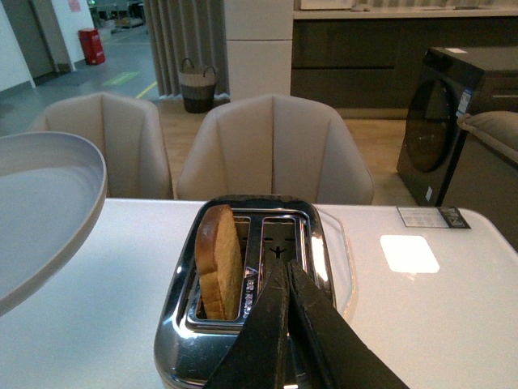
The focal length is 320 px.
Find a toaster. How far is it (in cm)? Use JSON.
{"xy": [279, 227], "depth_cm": 38.6}
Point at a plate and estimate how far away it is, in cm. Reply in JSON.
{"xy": [53, 172], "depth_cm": 28.1}
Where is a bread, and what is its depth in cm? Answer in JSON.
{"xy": [216, 246], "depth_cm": 29.3}
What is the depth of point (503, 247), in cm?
61.6
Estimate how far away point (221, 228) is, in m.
0.315
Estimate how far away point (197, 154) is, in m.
0.827
